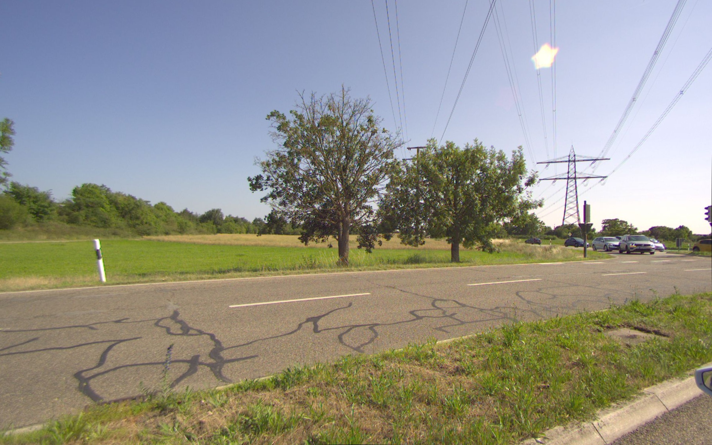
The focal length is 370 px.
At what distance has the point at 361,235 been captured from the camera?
15.6 metres

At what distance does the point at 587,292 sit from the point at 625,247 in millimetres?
28067

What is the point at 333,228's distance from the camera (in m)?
17.3

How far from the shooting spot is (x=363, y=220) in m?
16.0

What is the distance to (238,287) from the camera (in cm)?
823

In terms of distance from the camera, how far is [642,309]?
5.89 metres

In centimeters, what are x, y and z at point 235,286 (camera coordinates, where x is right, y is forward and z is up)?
(-280, 827, -132)

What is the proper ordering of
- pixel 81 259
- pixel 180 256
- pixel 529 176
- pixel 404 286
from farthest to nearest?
pixel 180 256, pixel 81 259, pixel 529 176, pixel 404 286

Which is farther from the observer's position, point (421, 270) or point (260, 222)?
point (260, 222)

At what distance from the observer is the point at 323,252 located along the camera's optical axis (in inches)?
1265

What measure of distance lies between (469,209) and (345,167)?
6124 millimetres

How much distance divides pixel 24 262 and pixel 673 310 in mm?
24304

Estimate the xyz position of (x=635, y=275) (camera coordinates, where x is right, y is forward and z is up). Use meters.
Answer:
(8.72, 11.51, -1.54)

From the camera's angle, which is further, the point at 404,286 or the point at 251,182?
the point at 251,182

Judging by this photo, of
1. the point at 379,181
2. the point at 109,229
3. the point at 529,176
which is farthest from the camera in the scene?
the point at 109,229

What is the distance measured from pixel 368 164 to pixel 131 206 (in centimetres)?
7743

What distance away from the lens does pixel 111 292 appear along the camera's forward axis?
24.4 ft

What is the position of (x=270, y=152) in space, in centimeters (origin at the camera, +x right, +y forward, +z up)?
(-376, 1545, 295)

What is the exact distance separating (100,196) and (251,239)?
3412cm

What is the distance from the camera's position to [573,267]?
44.7ft

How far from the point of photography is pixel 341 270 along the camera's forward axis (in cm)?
1114

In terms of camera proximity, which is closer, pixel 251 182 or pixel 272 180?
pixel 272 180

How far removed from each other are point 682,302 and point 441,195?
37.8ft
